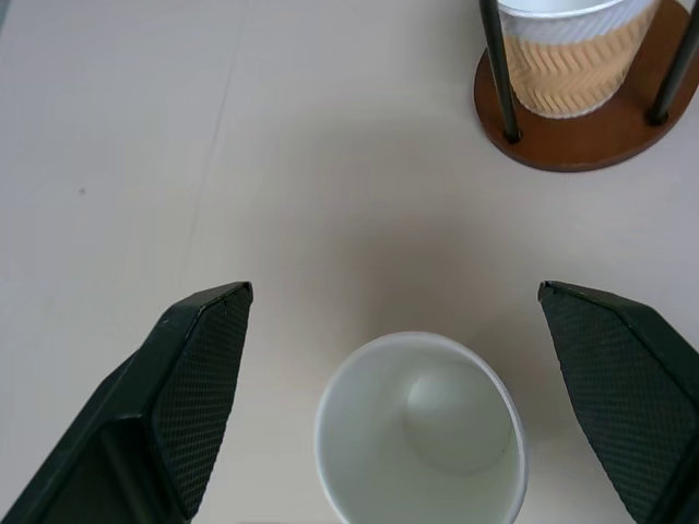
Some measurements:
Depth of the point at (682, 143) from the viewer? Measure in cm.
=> 20.5
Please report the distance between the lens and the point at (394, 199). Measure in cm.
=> 26.0
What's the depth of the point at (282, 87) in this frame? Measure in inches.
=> 12.5
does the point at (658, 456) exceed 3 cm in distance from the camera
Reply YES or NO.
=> YES.
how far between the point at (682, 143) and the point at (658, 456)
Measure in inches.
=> 7.9
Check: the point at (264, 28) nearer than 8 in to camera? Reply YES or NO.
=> NO.
